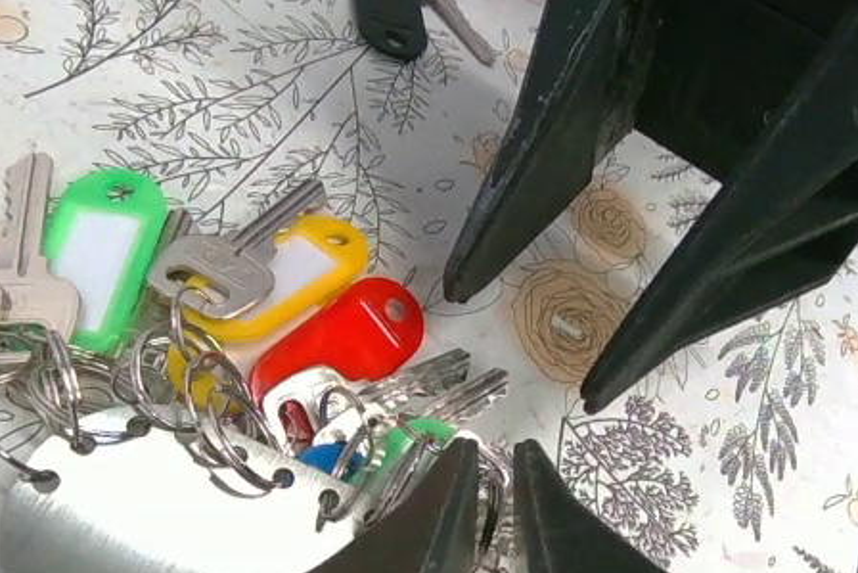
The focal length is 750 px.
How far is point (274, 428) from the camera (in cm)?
15.3
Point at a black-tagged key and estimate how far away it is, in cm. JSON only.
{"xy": [387, 14], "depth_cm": 22.4}
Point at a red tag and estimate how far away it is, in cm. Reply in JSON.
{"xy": [372, 330], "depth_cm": 17.4}
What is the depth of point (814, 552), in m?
0.208
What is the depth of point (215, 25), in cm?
19.8
